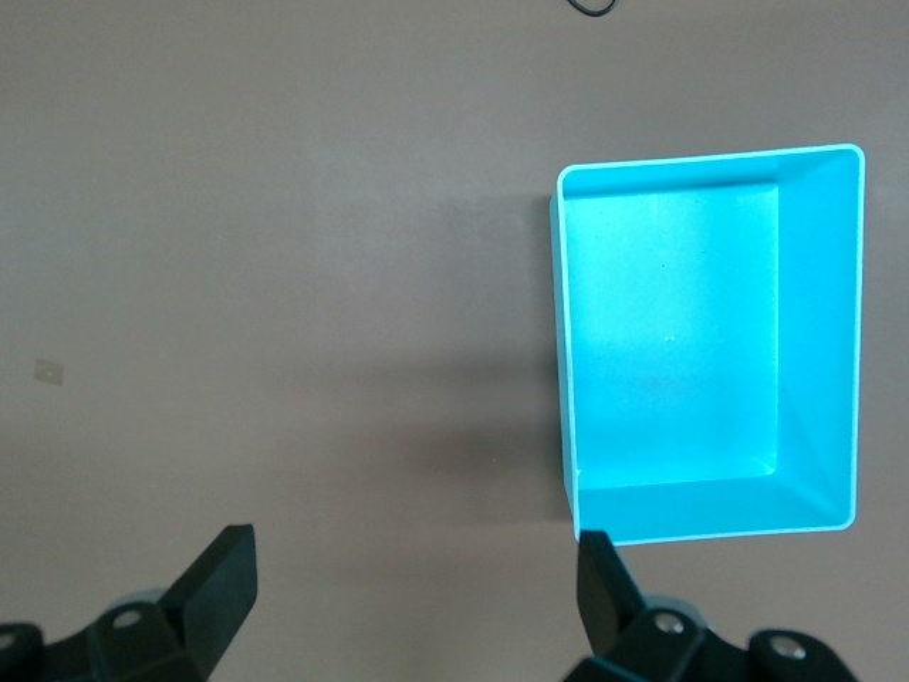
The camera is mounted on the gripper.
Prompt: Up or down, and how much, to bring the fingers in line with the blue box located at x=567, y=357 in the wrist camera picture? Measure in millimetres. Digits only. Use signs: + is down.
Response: -13

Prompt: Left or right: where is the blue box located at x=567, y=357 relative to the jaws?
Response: right

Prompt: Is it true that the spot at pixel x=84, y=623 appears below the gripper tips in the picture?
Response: yes

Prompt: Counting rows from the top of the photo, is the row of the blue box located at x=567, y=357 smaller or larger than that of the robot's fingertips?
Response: smaller

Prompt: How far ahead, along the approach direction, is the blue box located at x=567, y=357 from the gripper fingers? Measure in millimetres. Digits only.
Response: 302

